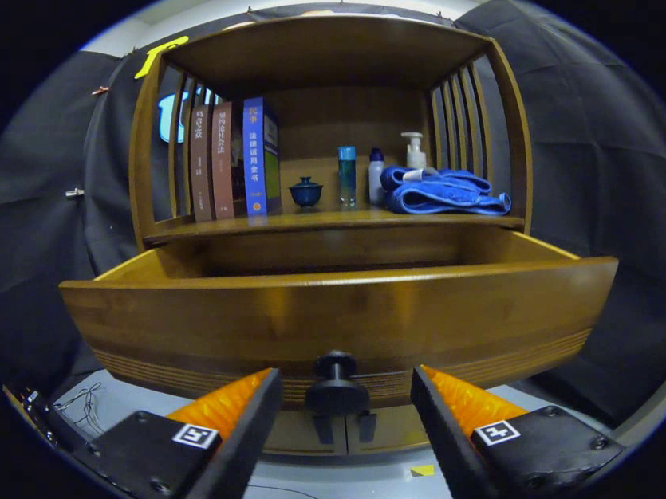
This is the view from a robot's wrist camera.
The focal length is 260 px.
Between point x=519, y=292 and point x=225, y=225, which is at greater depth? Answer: Point x=225, y=225.
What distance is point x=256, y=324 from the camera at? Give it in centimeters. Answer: 15.1 centimetres.
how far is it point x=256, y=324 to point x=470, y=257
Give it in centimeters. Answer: 37.5 centimetres.
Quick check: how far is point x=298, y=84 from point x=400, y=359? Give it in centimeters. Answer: 69.9 centimetres.
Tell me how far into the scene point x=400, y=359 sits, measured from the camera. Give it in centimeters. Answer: 15.7 centimetres.
